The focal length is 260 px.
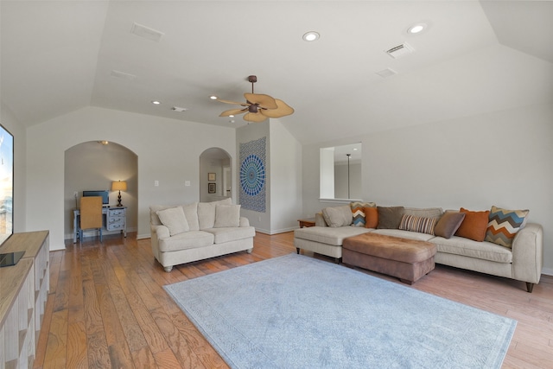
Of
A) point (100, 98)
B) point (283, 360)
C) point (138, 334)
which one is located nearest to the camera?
point (283, 360)

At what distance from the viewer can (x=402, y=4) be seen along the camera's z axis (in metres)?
2.19

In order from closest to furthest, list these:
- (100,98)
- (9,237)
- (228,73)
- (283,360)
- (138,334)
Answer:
(283,360) → (138,334) → (9,237) → (228,73) → (100,98)

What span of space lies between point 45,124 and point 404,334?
6.24 meters

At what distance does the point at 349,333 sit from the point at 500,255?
86.4 inches

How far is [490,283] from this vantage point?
3.07 meters

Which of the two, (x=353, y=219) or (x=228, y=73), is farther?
(x=353, y=219)

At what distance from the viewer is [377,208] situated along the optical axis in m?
4.63

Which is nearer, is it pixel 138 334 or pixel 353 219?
pixel 138 334

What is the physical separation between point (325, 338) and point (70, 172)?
21.1 ft

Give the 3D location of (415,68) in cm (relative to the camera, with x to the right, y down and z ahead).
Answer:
(189, -158, 349)

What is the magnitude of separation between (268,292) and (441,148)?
364 cm

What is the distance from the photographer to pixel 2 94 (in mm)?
2723

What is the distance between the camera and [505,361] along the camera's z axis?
1747 millimetres

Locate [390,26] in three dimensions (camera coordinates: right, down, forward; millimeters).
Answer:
(1113, -1538, 2492)

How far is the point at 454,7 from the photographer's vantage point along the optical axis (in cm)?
225

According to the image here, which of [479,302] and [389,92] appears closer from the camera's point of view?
[479,302]

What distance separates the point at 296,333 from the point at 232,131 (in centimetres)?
578

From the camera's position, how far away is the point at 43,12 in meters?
1.84

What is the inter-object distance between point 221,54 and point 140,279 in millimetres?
2948

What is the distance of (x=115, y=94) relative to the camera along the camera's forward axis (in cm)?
433

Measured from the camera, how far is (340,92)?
4.38 meters

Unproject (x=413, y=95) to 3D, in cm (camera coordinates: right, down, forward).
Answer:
(212, -138, 397)
